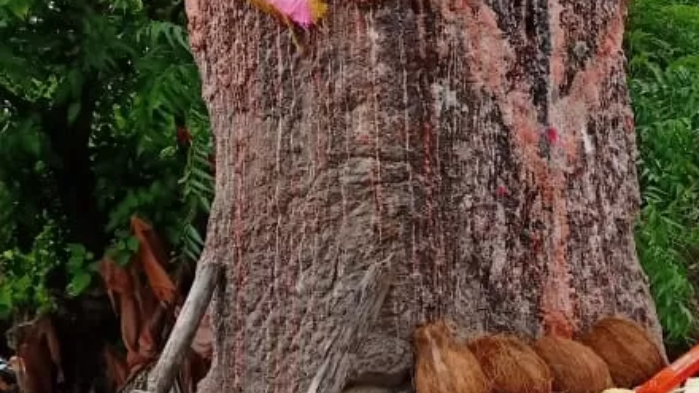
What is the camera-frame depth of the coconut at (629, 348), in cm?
345.1
